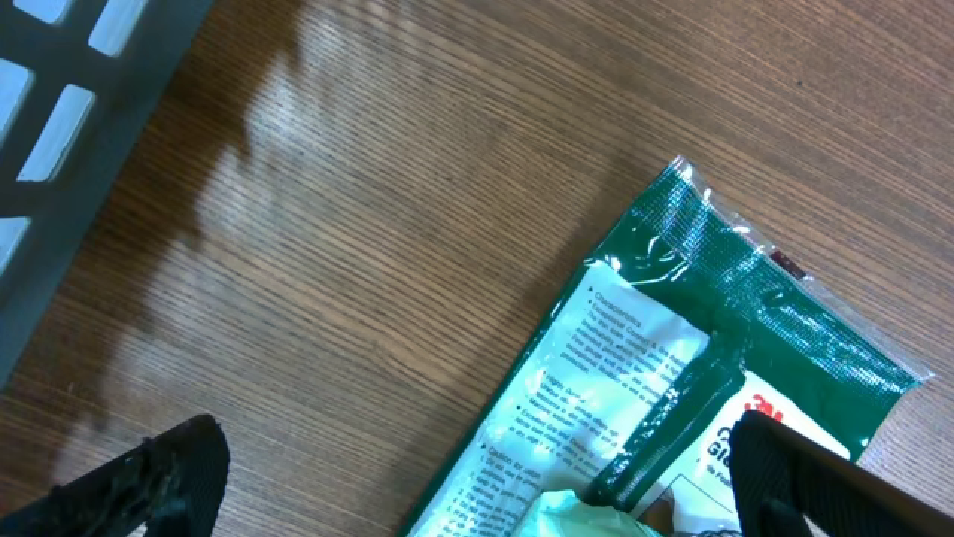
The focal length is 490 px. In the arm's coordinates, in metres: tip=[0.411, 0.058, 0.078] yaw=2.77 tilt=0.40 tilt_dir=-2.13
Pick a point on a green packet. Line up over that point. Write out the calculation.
Green packet: at (690, 334)
Going straight down, the gripper lands at: (457, 344)
Error right in the picture ≈ 0.086 m
Error up in the picture ≈ 0.006 m
Picture right, in the arm's axes = (cos(yaw), sin(yaw)) = (cos(2.77), sin(2.77)) = (-0.932, 0.363)
Picture up, in the arm's axes = (-sin(yaw), cos(yaw)) = (-0.363, -0.932)
Move = error right * picture right + error up * picture up = 0.086 * (-0.932, 0.363) + 0.006 * (-0.363, -0.932) = (-0.082, 0.026) m
New position = tip + move = (0.411, 0.058) + (-0.082, 0.026) = (0.329, 0.084) m
Length of the move = sqrt((-0.082)^2 + 0.026^2) = 0.086 m
Lined up before moving (within 0.02 m)? 0.086 >= 0.02, so no
